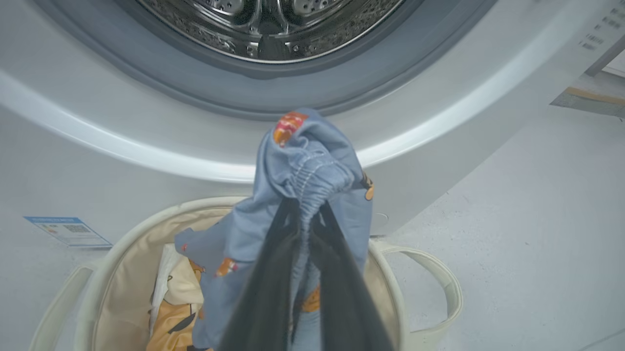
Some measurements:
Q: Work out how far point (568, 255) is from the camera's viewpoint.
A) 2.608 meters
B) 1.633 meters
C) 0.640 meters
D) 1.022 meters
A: C)
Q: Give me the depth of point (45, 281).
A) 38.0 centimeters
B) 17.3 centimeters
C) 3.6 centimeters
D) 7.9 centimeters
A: A)
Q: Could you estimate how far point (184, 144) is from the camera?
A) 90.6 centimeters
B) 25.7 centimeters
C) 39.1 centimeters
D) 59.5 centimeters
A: B)
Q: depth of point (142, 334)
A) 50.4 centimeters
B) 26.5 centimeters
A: B)
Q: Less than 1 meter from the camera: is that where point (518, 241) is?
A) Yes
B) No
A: A)
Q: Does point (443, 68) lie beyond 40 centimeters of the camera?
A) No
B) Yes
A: A)
